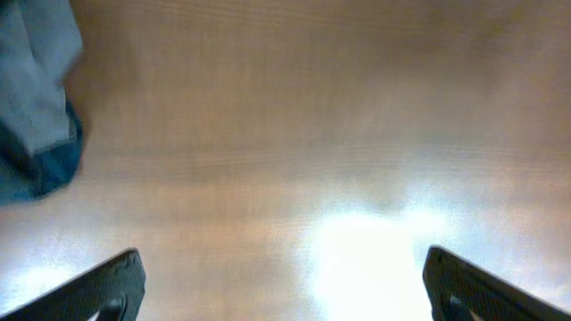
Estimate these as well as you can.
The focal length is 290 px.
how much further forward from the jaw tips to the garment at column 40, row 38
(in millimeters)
Around 170 mm forward.
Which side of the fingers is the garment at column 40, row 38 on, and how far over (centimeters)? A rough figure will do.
About 19 cm left, I think.
